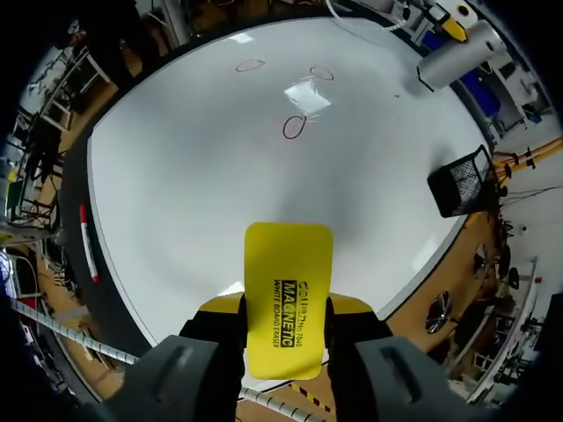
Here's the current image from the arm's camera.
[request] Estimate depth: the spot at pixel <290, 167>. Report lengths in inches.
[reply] 8.3 inches
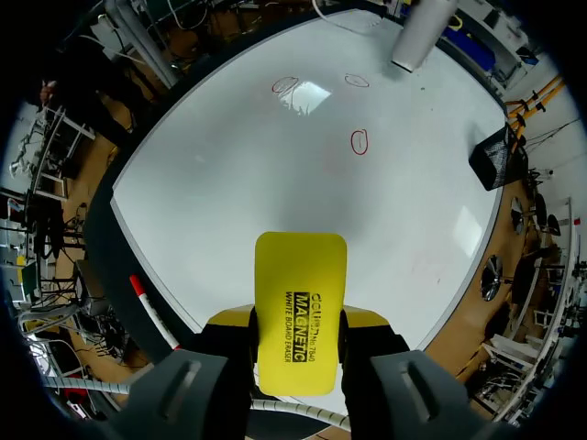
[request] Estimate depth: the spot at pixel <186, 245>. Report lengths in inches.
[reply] 8.9 inches
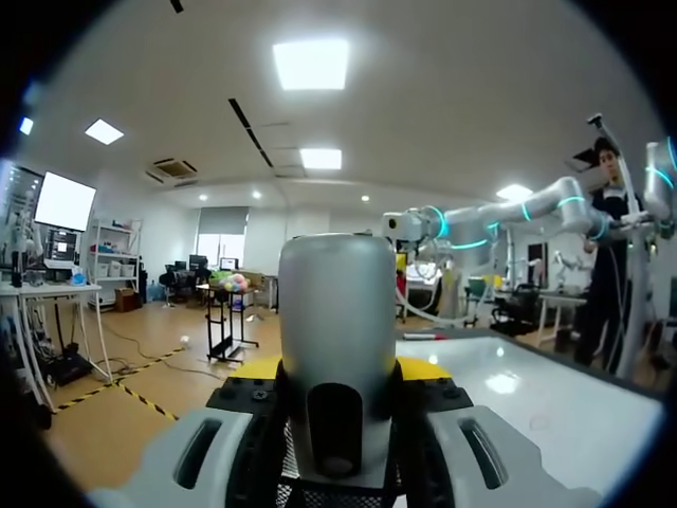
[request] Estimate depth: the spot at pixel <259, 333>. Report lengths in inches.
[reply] 117.2 inches
